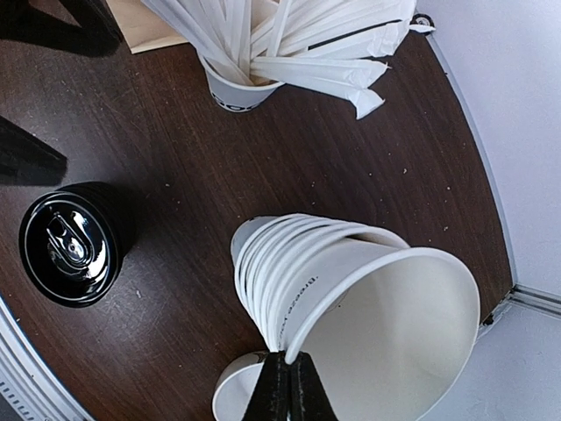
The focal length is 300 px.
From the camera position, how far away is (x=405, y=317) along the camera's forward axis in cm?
14.0

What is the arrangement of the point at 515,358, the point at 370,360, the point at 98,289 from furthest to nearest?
the point at 515,358
the point at 98,289
the point at 370,360

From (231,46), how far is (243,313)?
0.273 metres

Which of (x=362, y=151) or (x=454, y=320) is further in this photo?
(x=362, y=151)

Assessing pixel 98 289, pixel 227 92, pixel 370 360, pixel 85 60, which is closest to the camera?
pixel 370 360

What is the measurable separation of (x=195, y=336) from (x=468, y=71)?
54.3 cm

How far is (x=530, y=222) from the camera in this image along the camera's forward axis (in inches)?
15.70

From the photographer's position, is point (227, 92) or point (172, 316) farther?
point (172, 316)

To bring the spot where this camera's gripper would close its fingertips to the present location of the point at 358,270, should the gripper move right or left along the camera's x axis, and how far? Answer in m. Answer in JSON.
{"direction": "right", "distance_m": 0.020}

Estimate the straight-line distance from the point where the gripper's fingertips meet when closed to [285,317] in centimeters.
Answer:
1.8

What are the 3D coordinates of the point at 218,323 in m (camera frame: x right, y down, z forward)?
(-0.076, 0.131, 0.317)

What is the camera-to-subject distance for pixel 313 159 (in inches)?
13.27

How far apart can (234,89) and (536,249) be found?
561 mm

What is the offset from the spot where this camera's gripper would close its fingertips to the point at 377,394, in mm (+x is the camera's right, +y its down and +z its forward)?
(43, 36, 28)

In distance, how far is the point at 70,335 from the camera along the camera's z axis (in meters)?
0.271

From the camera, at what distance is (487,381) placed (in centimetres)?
37.2

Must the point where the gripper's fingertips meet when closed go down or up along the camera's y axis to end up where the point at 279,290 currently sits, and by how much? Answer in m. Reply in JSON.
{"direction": "up", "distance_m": 0.021}

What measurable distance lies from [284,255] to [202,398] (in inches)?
11.91

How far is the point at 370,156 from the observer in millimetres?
356

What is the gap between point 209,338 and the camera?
31.5cm

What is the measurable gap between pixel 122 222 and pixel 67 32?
16.6 centimetres

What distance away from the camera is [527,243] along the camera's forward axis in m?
0.422

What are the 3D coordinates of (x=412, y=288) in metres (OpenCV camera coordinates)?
(0.062, 0.039, 0.132)

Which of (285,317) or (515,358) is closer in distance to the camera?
(285,317)

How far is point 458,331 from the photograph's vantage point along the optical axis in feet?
0.354

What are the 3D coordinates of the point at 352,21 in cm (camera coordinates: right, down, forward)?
(3.8, -10.4, 14.1)

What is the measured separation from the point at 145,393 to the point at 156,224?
0.219 metres
